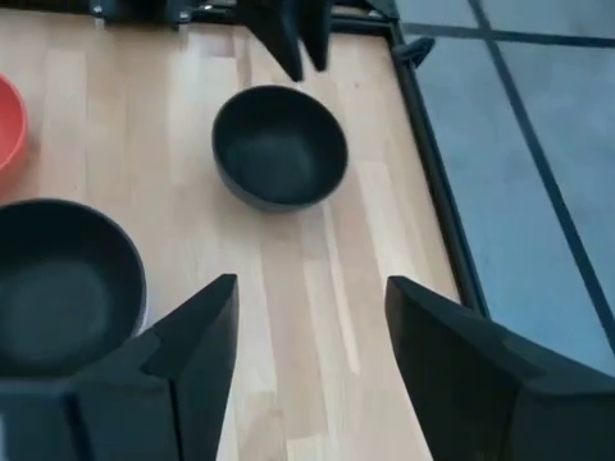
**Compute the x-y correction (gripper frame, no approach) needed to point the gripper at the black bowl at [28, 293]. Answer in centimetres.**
Go 21.9 cm left and 12.5 cm down.

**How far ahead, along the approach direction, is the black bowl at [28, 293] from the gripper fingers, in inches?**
Estimated 8.7 in.

